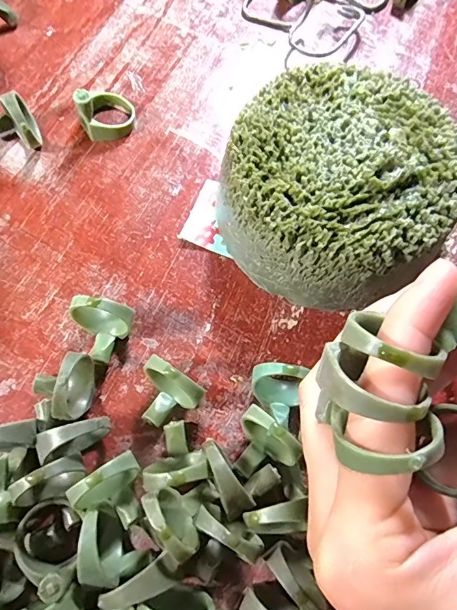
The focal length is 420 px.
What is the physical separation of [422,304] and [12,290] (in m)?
0.176

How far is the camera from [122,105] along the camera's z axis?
0.230m

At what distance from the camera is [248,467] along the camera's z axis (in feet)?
0.544

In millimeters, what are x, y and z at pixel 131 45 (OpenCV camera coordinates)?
(-58, -153, 247)

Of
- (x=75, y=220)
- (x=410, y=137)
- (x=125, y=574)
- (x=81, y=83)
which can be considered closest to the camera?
(x=125, y=574)

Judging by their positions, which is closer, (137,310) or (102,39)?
(137,310)

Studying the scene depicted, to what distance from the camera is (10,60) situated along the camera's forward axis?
0.240m

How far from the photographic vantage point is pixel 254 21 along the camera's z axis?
9.93 inches

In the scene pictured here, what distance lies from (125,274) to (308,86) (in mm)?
119

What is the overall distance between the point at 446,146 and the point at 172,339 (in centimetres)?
14.3

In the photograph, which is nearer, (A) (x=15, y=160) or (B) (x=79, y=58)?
(A) (x=15, y=160)

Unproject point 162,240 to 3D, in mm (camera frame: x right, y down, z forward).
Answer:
(-33, -32, 206)

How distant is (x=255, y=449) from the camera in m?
0.171

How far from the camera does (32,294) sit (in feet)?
0.644

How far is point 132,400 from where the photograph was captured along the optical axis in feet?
0.595

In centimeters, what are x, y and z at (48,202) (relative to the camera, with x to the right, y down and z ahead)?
(-9.1, -5.2, 21.2)

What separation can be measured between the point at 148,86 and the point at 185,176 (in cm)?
6.4

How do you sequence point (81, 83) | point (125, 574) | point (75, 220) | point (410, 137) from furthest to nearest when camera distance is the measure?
point (81, 83)
point (75, 220)
point (410, 137)
point (125, 574)

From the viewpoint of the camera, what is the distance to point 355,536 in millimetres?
97

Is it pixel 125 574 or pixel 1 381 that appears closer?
pixel 125 574

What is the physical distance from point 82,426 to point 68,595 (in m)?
0.055

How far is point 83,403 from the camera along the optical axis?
0.171 meters

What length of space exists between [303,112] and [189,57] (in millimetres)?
108
